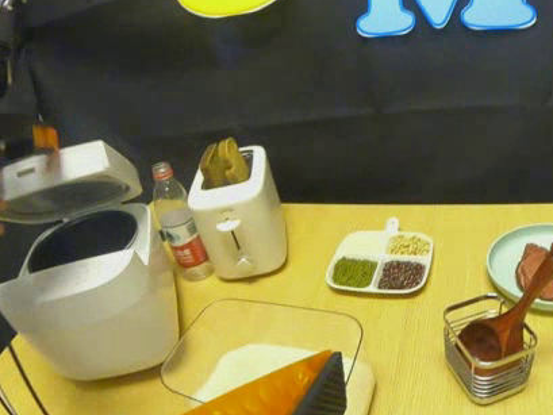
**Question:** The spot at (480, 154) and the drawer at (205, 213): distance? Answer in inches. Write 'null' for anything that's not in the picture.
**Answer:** null

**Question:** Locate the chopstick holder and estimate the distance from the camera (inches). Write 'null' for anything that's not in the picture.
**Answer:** (491, 364), 14 inches

